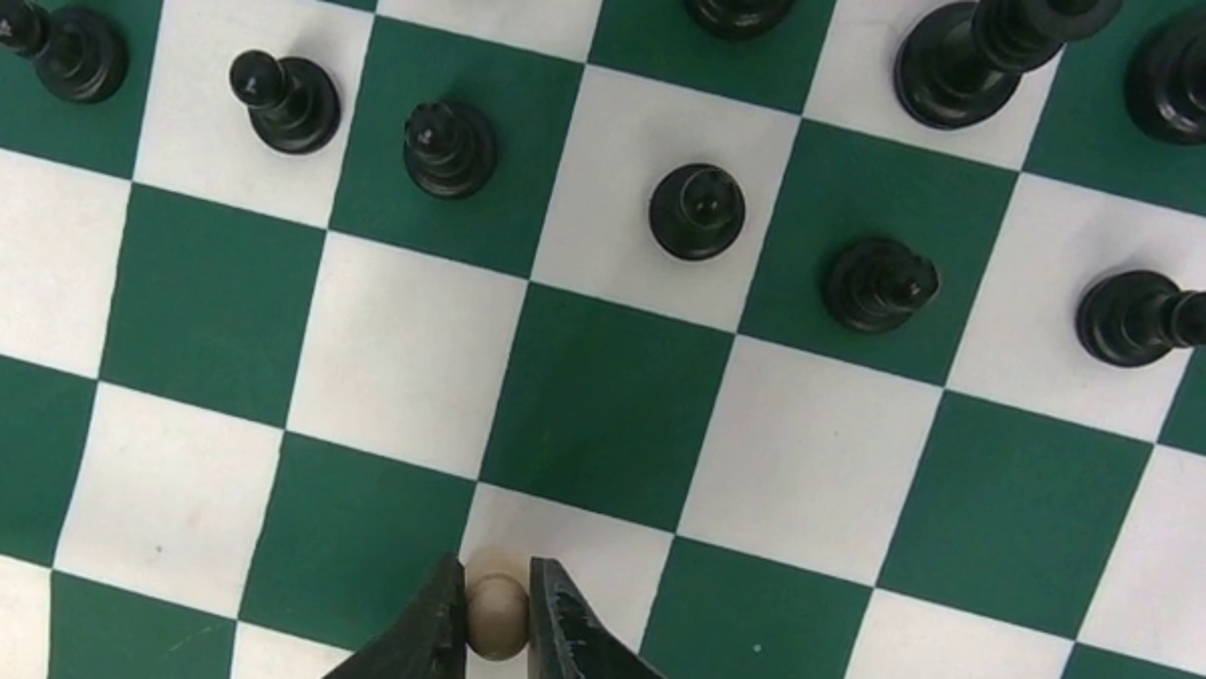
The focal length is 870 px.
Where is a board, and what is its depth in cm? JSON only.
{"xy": [228, 377], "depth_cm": 16.1}
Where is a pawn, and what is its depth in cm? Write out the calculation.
Position in the image: (1146, 319)
Edges: (1143, 270), (1167, 352)
Apparent size = sqrt((1167 - 1143)^2 + (352 - 270)^2) = 85 px
Real size: about 1.4 cm
Distance from the camera = focal length * real size / apparent size = 870 * 1.4 / 85 = 14.3 cm
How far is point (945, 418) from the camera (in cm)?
15.0
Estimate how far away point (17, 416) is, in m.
0.166
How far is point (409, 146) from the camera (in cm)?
13.2
